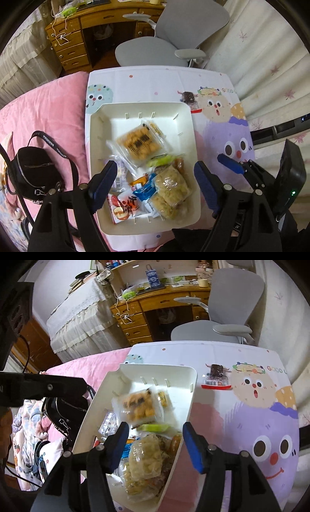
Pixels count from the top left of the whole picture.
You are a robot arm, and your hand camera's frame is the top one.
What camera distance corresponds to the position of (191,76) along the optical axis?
44.8cm

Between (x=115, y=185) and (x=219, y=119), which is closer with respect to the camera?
(x=115, y=185)

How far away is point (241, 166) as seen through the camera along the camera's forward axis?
161mm

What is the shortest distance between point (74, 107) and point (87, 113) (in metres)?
0.20

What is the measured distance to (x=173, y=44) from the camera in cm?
77.0

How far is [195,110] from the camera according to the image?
0.40 metres

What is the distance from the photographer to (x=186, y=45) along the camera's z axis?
0.61m

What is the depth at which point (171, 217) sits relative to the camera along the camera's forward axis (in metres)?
0.24

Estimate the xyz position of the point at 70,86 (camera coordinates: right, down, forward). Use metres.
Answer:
(-0.424, -0.228, 0.462)

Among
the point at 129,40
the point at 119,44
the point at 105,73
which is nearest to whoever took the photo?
the point at 105,73

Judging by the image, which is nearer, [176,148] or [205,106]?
[176,148]

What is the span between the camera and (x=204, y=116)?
40.5 centimetres

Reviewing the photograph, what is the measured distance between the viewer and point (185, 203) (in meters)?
0.28

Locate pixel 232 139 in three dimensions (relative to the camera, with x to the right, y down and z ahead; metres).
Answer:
(0.309, 0.034, 0.404)

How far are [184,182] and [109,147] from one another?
0.22m

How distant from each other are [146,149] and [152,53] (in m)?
0.72

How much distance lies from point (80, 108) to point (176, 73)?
447 mm
